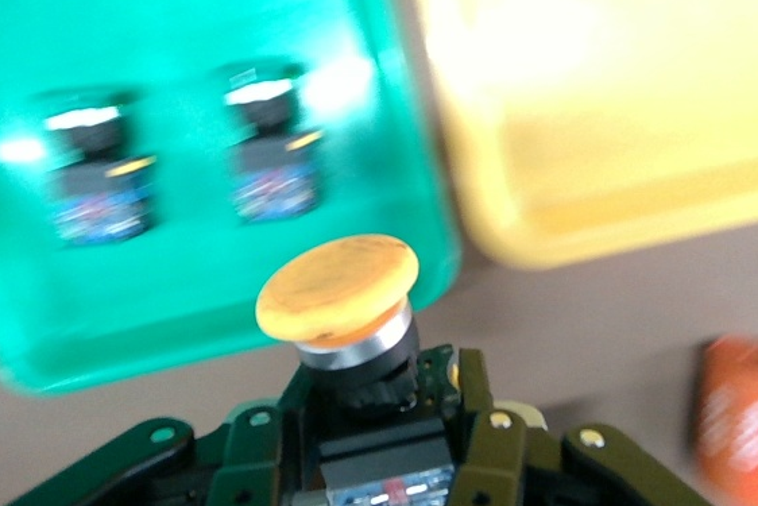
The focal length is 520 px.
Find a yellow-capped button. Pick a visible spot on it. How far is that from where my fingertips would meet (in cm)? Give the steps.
Where the fingertips would meet: at (397, 379), depth ≈ 16.4 cm
Yellow-capped button: at (340, 289), depth ≈ 12.5 cm
Forward = object depth − fingertip depth = 12.5 − 16.4 = -3.9 cm
Right of the fingertips ≈ -1.1 cm
Down from the fingertips ≈ -3.6 cm
Distance = √(forward² + right² + down²) = √((-3.9)² + (-1.1)² + (-3.6)²) = 5.4 cm
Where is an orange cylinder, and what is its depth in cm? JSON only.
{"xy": [754, 382], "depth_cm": 27.4}
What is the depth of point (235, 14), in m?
0.27
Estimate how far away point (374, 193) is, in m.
0.29
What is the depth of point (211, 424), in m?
0.31
